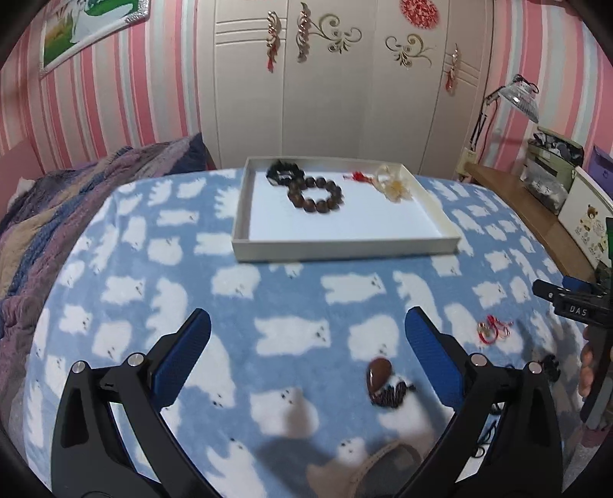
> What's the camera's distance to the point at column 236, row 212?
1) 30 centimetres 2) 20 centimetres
1
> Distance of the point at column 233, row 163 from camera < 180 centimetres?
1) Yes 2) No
1
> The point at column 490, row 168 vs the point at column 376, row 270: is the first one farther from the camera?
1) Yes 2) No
1
